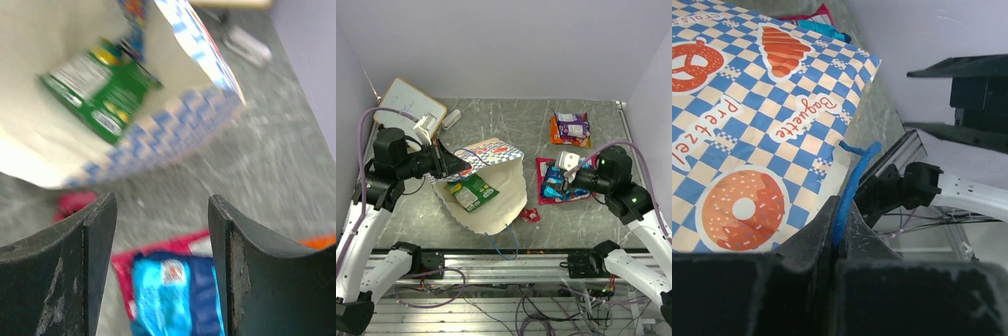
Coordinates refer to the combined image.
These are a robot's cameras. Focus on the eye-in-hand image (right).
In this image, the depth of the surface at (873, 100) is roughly 76.1 centimetres.
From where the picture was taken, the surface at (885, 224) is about 78.3 centimetres away.
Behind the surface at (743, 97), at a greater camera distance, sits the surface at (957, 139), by 13.4 centimetres.
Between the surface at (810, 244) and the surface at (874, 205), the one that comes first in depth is the surface at (810, 244).
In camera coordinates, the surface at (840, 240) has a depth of 9.1 centimetres.
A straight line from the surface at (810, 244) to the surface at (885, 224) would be 71.9 centimetres long.
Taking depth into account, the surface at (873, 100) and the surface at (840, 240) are 70.4 centimetres apart.
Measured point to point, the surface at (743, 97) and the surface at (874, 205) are 49.6 centimetres apart.
